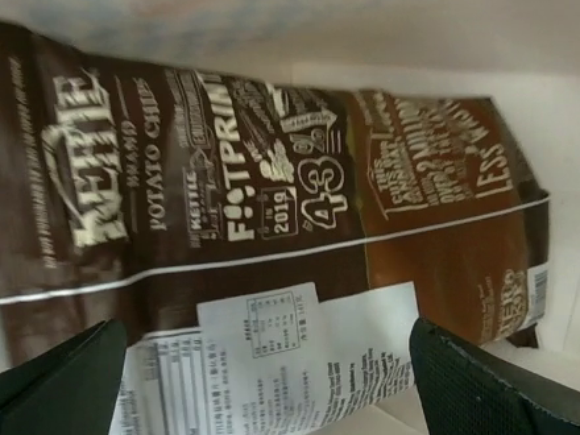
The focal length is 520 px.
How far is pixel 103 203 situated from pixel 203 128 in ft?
0.152

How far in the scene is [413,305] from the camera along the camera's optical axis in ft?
0.750

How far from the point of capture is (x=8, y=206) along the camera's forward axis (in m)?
0.155

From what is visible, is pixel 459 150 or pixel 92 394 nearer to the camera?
pixel 92 394

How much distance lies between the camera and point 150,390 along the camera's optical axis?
17.0cm

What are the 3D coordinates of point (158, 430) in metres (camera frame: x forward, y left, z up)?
(0.172, 0.045, -0.073)

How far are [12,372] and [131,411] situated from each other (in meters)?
0.073

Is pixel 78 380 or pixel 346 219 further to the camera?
pixel 346 219

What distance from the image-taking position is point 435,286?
0.239m

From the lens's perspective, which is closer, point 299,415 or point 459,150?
point 299,415

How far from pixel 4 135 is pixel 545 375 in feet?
1.017

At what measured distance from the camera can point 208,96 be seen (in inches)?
7.66

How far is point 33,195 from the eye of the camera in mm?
157

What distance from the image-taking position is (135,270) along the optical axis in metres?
0.169

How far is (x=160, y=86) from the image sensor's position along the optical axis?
186 mm

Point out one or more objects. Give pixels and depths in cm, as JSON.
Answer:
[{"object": "dark brown packet", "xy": [233, 187], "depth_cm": 19.0}]

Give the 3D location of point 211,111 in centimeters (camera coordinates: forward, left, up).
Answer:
(19.3, 2.9, 3.9)

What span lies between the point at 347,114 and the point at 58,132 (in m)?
0.121
